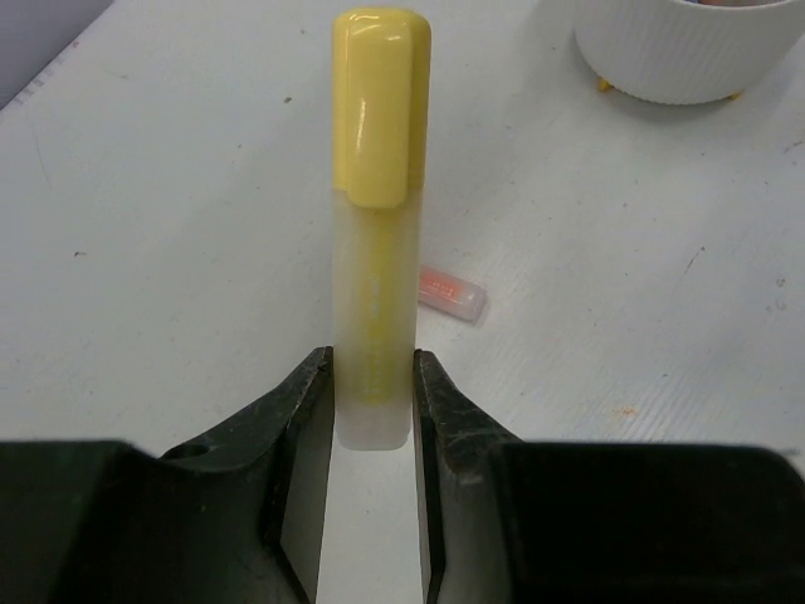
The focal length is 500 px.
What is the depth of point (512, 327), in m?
0.320
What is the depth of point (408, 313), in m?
0.135
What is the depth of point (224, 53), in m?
0.432
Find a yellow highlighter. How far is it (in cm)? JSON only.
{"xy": [381, 44], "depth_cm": 10.9}
